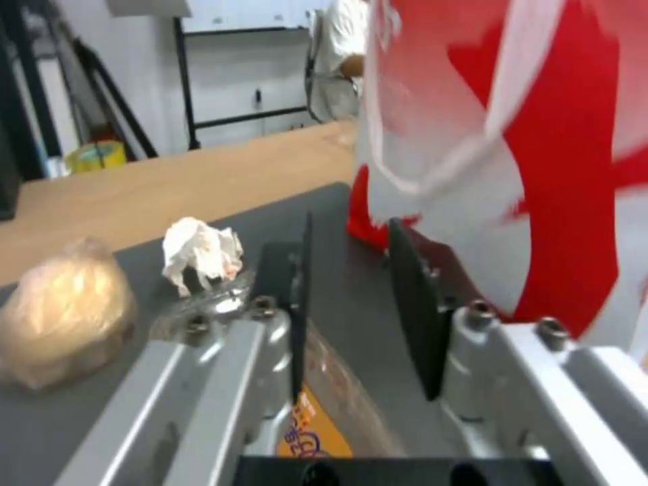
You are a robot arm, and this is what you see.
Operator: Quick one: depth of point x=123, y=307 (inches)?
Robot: I'd say 10.6 in.
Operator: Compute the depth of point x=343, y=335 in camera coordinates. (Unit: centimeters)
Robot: The camera is 28.8 cm from point x=343, y=335.
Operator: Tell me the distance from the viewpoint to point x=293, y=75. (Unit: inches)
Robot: Around 127.3 in.
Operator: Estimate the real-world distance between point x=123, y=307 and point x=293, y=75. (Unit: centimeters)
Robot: Looks like 323.5 cm.
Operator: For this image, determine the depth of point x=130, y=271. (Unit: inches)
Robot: Point x=130, y=271 sits about 13.6 in away.
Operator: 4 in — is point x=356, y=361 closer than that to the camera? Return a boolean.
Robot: false
